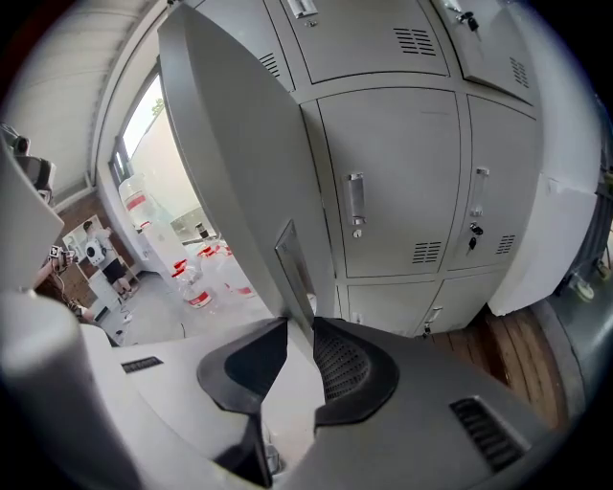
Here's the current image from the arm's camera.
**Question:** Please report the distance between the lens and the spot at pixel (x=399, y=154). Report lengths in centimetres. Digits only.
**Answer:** 20.6

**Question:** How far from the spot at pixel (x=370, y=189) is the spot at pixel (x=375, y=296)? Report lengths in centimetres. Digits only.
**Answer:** 33.1

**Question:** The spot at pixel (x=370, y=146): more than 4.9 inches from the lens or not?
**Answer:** Yes

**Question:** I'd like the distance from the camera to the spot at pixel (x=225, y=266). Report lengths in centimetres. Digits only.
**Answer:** 84.4

